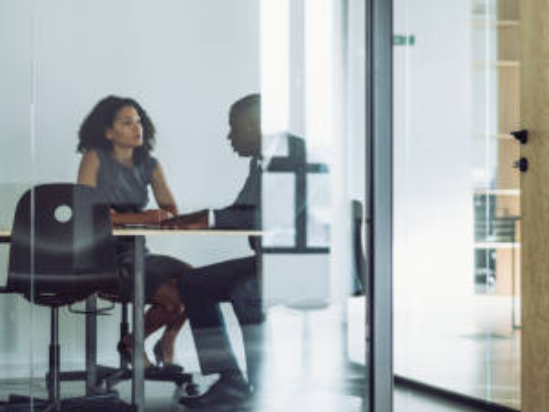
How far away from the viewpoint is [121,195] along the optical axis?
14.5ft

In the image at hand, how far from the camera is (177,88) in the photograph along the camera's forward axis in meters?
4.46

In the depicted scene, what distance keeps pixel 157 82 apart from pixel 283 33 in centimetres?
46

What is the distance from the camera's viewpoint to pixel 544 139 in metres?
5.55

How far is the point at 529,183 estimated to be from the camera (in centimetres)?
569

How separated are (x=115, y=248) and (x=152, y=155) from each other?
0.32m

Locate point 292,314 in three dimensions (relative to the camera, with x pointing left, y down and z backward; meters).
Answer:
(-0.06, 0.36, -4.63)

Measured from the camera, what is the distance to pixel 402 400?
719 cm

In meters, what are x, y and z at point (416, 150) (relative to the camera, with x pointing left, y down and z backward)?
(-0.74, -0.29, -7.24)

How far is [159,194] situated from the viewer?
4.45m

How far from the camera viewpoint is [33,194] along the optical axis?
438 cm

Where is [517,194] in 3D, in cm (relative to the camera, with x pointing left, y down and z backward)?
(-110, -5, -628)

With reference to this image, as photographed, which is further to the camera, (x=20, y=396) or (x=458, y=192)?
(x=458, y=192)

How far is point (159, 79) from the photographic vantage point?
4.44 meters

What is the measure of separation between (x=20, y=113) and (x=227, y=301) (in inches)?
34.7

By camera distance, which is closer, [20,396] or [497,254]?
[20,396]

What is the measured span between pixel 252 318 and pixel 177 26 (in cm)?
97

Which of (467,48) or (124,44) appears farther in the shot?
(467,48)

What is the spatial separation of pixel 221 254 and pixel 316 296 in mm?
373

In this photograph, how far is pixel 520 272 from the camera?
598 centimetres

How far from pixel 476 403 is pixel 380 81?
258 cm
